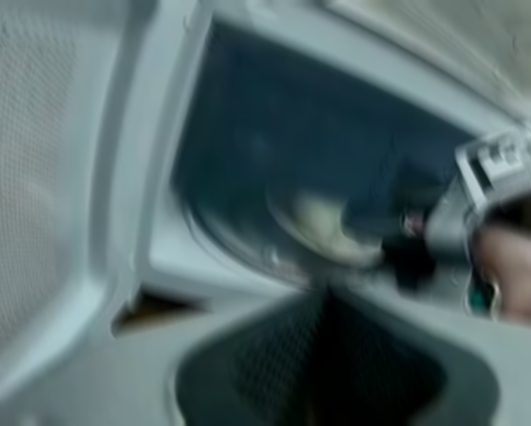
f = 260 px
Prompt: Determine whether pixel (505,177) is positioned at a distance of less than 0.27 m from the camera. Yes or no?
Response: Yes

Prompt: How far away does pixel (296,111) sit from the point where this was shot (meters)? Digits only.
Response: 0.424

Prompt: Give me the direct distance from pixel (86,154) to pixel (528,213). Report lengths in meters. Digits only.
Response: 0.263

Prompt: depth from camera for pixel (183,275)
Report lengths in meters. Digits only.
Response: 0.212

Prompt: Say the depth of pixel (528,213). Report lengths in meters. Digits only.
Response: 0.130

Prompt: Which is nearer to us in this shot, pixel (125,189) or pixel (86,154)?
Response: pixel (86,154)

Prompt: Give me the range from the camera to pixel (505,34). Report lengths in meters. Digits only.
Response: 2.460

